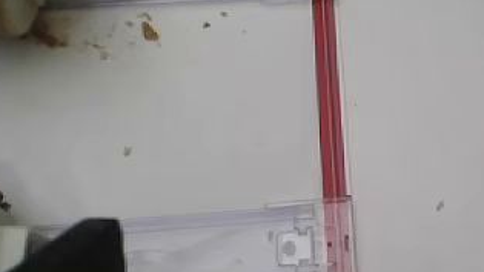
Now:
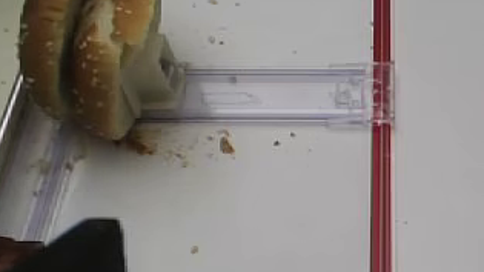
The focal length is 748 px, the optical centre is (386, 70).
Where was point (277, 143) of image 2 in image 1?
[206, 25]
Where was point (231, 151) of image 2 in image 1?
[155, 37]
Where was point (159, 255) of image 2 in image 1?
[88, 161]
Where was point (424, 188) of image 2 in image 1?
[374, 65]
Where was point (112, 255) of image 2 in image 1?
on the gripper
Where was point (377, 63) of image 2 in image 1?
out of view
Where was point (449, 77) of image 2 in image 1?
out of view
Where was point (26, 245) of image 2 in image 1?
out of view
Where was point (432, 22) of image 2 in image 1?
out of view
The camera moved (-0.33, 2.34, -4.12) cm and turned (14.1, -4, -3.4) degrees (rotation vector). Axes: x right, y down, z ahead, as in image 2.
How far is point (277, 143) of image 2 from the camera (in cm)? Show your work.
In image 1: (206, 25)
Lens distortion: small
With the camera's turn undone = (206, 25) rotated by (-14.1, 4, 3.4) degrees = (256, 201)
Shift in y = 201 - 143 = 58 px
Pixels from centre = 201 - 70 = 131 px
Depth = (focal length * move down - pixels from centre * move ahead) / shift = (748 * 2.34 - 131 * (-4.12)) / 58 = (1750.32 - (-539.72)) / 58 = 2290.04 / 58 = 39.5 cm
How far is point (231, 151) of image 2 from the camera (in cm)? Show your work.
In image 1: (155, 37)
Lens distortion: small
With the camera's turn undone = (155, 37) rotated by (-14.1, 4, 3.4) degrees = (205, 210)
Shift in y = 210 - 151 = 59 px
Pixels from centre = 210 - 70 = 140 px
Depth = (focal length * move down - pixels from centre * move ahead) / shift = (748 * 2.34 - 140 * (-4.12)) / 59 = (1750.32 - (-576.8)) / 59 = 2327.12 / 59 = 39.4 cm
